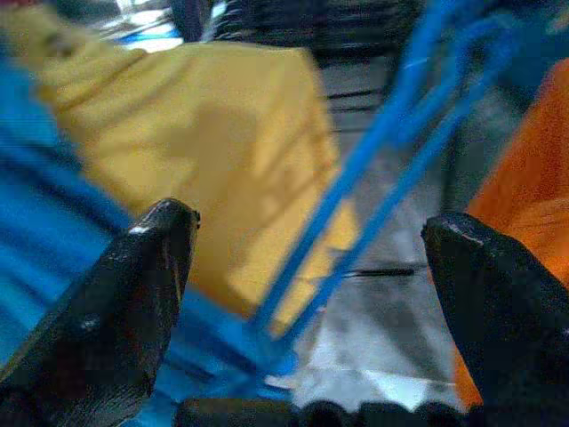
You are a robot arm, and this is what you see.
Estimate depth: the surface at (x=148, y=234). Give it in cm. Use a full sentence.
The camera sees the surface at (x=148, y=234) at a depth of 7.7 centimeters.
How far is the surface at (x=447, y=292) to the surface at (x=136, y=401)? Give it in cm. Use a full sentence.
The distance of the surface at (x=447, y=292) from the surface at (x=136, y=401) is about 7.6 centimeters.
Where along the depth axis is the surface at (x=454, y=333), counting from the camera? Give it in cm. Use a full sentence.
The image puts the surface at (x=454, y=333) at a depth of 9.1 centimeters.
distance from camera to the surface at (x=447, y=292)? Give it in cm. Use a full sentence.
The image puts the surface at (x=447, y=292) at a depth of 9.2 centimeters.
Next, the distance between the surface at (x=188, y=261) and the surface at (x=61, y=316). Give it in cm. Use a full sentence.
A string stretched from the surface at (x=188, y=261) to the surface at (x=61, y=316) would measure 3.8 centimeters.
